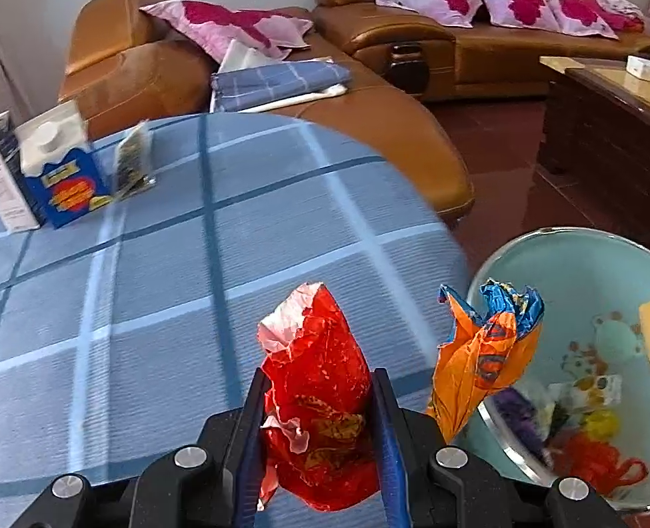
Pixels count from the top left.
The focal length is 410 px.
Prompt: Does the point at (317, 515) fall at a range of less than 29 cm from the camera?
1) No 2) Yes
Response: 2) Yes

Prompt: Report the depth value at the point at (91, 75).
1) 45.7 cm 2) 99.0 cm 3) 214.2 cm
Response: 2) 99.0 cm

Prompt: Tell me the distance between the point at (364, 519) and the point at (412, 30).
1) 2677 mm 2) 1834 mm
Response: 2) 1834 mm

